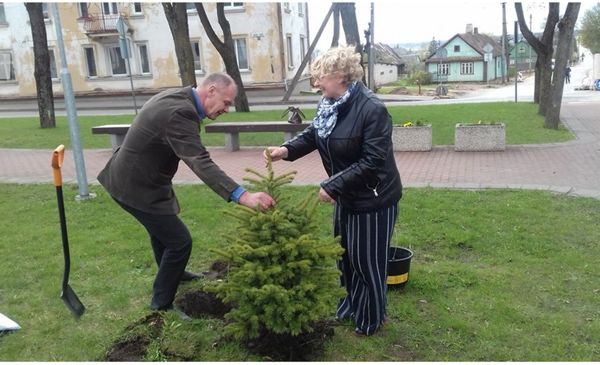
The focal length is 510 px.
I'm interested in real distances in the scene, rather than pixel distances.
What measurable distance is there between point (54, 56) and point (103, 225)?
100 feet

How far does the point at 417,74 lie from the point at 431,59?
7.10m

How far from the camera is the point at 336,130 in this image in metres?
3.18

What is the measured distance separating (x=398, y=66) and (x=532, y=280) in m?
64.6

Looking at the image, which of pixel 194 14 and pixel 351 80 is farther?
pixel 194 14

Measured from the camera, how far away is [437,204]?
257 inches

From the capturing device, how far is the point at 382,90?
38.8m

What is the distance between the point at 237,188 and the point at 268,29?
27757mm

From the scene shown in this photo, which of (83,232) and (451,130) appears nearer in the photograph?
(83,232)

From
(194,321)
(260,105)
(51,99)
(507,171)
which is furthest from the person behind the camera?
(260,105)

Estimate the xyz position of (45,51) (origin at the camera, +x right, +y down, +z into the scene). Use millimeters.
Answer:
(-8228, -4235, 16625)

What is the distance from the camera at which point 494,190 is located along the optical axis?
23.7 feet

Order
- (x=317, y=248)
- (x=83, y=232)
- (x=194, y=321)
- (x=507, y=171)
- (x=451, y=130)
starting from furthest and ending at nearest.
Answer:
(x=451, y=130), (x=507, y=171), (x=83, y=232), (x=194, y=321), (x=317, y=248)

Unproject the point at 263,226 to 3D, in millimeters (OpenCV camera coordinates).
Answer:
(-210, 251, 2973)

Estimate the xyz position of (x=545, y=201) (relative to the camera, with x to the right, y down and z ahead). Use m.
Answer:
(3.11, 0.24, 6.52)

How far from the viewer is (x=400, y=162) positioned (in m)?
9.79

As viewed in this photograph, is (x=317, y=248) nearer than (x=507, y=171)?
Yes

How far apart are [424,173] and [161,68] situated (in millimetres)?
25264

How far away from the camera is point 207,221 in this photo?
6246mm

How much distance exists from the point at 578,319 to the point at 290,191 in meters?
4.57

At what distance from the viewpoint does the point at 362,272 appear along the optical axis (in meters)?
3.45

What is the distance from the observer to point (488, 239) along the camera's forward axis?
17.5ft

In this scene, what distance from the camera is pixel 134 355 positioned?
10.7 ft
